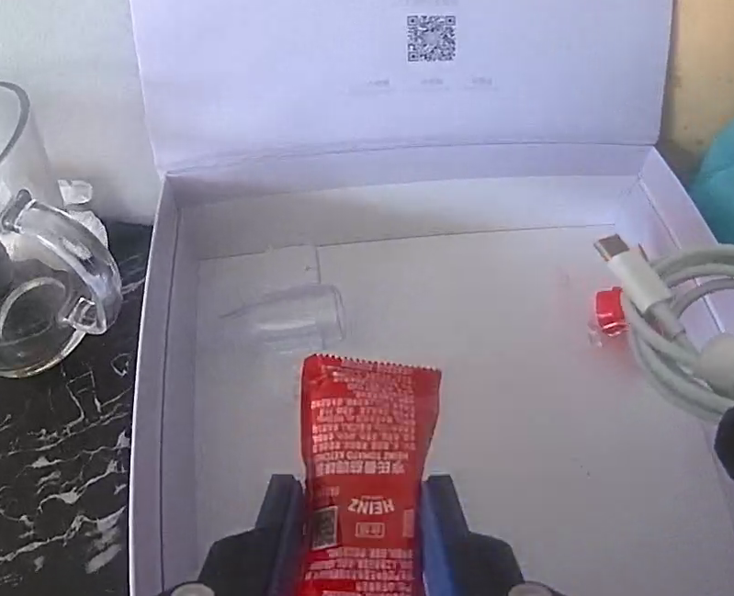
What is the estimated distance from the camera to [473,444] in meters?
0.209

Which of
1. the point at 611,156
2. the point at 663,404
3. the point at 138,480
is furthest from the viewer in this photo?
the point at 611,156

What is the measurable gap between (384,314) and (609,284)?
111mm

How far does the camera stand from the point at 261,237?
0.827 ft

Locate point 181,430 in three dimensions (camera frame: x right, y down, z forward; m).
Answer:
(-0.067, 0.047, 0.192)

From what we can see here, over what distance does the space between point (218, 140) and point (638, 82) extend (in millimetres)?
182

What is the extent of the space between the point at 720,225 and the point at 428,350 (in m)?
0.151

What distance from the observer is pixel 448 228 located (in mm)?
265

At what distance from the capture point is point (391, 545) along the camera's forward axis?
0.110 m

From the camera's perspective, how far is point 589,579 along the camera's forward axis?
0.178 meters

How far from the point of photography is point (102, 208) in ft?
0.860

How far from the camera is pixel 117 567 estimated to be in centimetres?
17.9

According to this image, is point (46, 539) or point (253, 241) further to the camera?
point (253, 241)

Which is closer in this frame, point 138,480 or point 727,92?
point 138,480

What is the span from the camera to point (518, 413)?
0.217m

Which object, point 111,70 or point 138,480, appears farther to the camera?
point 111,70

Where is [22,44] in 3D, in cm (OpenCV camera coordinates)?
(-14.3, -11.0, 18.8)

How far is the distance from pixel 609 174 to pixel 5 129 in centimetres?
26.9

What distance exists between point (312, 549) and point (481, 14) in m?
0.194

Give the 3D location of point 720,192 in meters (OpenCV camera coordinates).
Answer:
(0.162, -0.051, 0.220)

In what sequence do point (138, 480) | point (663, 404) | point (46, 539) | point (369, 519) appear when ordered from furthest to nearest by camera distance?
point (663, 404), point (46, 539), point (138, 480), point (369, 519)

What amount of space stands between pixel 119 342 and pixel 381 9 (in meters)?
0.179

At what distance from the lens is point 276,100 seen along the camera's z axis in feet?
0.683
